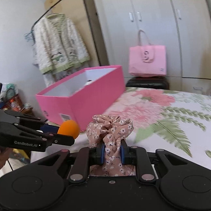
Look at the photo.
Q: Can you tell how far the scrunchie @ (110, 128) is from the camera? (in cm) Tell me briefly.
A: It's about 13.8cm away.
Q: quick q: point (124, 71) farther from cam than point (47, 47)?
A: Yes.
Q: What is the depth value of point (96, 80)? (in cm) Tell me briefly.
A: About 33.9cm from the camera.
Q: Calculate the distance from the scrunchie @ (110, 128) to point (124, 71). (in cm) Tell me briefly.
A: I get 109.8cm.
